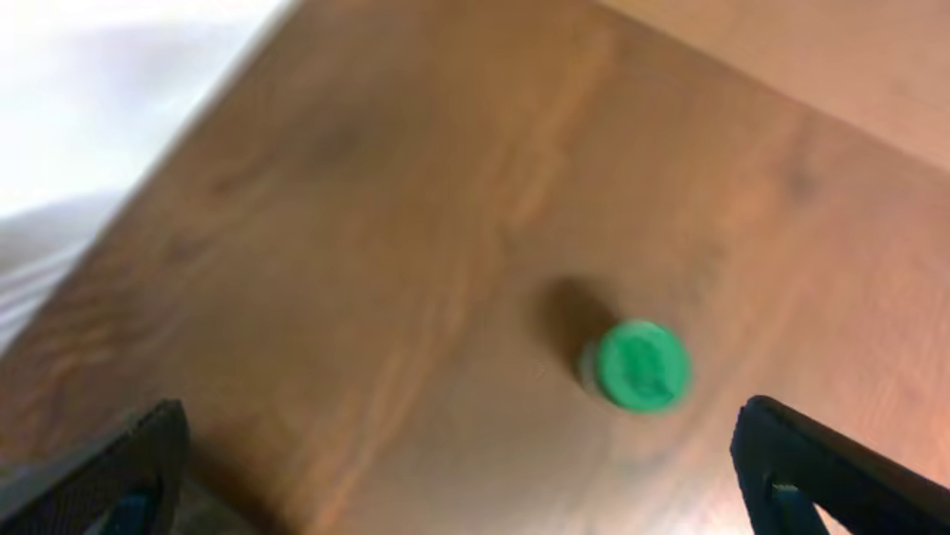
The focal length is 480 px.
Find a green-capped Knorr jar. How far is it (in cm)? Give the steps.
Position in the image: (634, 363)
Edges: (617, 406), (657, 326)
Span in pixels = √((657 − 617)² + (406 − 326)²) = 89 px
True span ≈ 6.5 cm
Distance = focal length × true span ÷ span in pixels = 480 × 6.5 ÷ 89 = 35.1 cm
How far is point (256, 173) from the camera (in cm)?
48.6
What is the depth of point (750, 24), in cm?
44.3
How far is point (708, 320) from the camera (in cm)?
43.9
